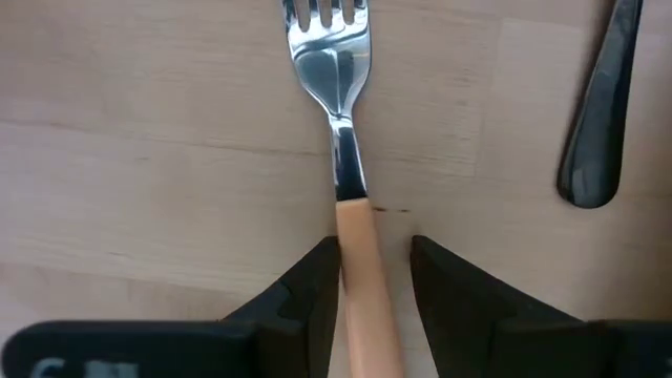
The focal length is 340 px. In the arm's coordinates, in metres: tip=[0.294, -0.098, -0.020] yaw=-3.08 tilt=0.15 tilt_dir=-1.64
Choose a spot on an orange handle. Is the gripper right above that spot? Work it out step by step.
Orange handle: pixel (362, 284)
Where the gripper would land: (370, 251)
Gap right in the image ≈ -0.003 m
Gap up in the image ≈ -0.004 m
Image right, in the arm's axes = (cos(yaw), sin(yaw)) = (cos(-3.08), sin(-3.08)) = (-0.998, -0.062)
Image up, in the arm's axes = (-sin(yaw), cos(yaw)) = (0.062, -0.998)
Move = gap right · image right + gap up · image up = -0.003 · (-0.998, -0.062) + (-0.004) · (0.062, -0.998) = (0.003, 0.004) m
Target = tip + move = (0.294, -0.098) + (0.003, 0.004) = (0.297, -0.094) m
Length of the move = √(0.003² + 0.004²) = 0.005 m
Lined up (within 0.02 m)? 0.005 < 0.02, so yes
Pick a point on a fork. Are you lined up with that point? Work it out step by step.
Fork: pixel (338, 116)
Where the gripper would land: (370, 251)
Gap right in the image ≈ -0.009 m
Gap up in the image ≈ 0.043 m
Image right, in the arm's axes = (cos(yaw), sin(yaw)) = (cos(-3.08), sin(-3.08)) = (-0.998, -0.062)
Image up, in the arm's axes = (-sin(yaw), cos(yaw)) = (0.062, -0.998)
Move = gap right · image right + gap up · image up = -0.009 · (-0.998, -0.062) + 0.043 · (0.062, -0.998) = (0.012, -0.042) m
Target = tip + move = (0.294, -0.098) + (0.012, -0.042) = (0.306, -0.140) m
Length of the move = √(0.012² + (-0.042)²) = 0.044 m
Lined up (within 0.02 m)? 0.044 ≥ 0.02, so no
